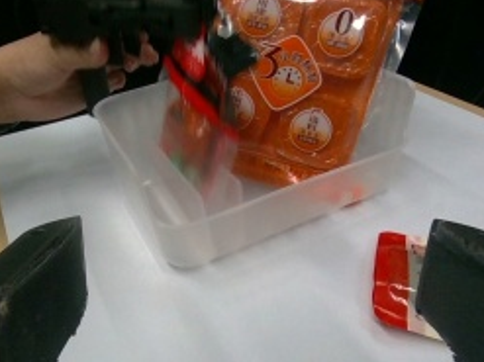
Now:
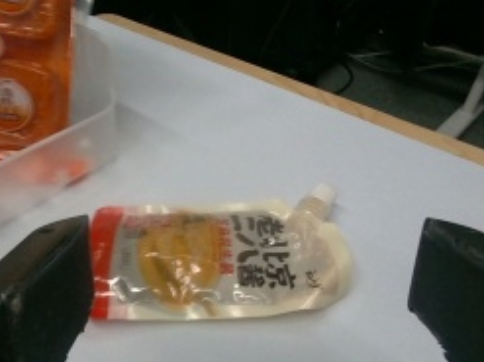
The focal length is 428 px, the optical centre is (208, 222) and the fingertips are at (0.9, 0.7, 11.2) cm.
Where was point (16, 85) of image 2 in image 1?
[323, 114]
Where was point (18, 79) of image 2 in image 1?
[326, 110]
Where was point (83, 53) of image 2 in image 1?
[383, 96]
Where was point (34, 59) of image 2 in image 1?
[342, 95]
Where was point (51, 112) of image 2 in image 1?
[345, 140]
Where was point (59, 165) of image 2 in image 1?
[346, 189]
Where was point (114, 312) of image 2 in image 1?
[410, 325]
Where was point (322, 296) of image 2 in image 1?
out of view
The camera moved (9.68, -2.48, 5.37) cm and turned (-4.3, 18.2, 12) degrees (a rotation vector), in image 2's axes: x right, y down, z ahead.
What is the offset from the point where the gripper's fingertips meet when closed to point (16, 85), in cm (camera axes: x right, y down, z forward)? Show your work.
Same point in image 1: (323, 114)
Lens distortion: small
With the camera's turn undone = (323, 114) rotated by (4.3, -18.2, -12) degrees = (158, 75)
Shift in x = 158 - 16 = 142 px
Pixels from centre = 158 - 208 = -50 px
Depth = (focal length · move right - pixels from centre · move ahead) / shift = (428 · 9.68 - (-50) · 5.37) / 142 = (4143.04 - (-268.5)) / 142 = 4411.54 / 142 = 31.1 cm
Right of the camera ≈ -14.1 cm
Down from the camera ≈ -10.1 cm
Offset = (right, down, depth) - fingertips = (-14.1, -10.1, 31.1) - (0.9, 0.7, 11.2) = (-15.0, -10.8, 19.9) cm
Between the fingers? no
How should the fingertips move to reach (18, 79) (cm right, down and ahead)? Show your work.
Same point in image 1: (326, 110)
Lens distortion: small
With the camera's turn undone = (326, 110) rotated by (4.3, -18.2, -12) degrees = (160, 70)
Shift in x = 160 - 18 = 142 px
Pixels from centre = 160 - 208 = -48 px
Depth = (focal length · move right - pixels from centre · move ahead) / shift = (428 · 9.68 - (-48) · 5.37) / 142 = (4143.04 - (-257.76)) / 142 = 4400.8 / 142 = 31.0 cm
Right of the camera ≈ -13.9 cm
Down from the camera ≈ -10.5 cm
Offset = (right, down, depth) - fingertips = (-13.9, -10.5, 31.0) - (0.9, 0.7, 11.2) = (-14.8, -11.2, 19.8) cm
Between the fingers? no
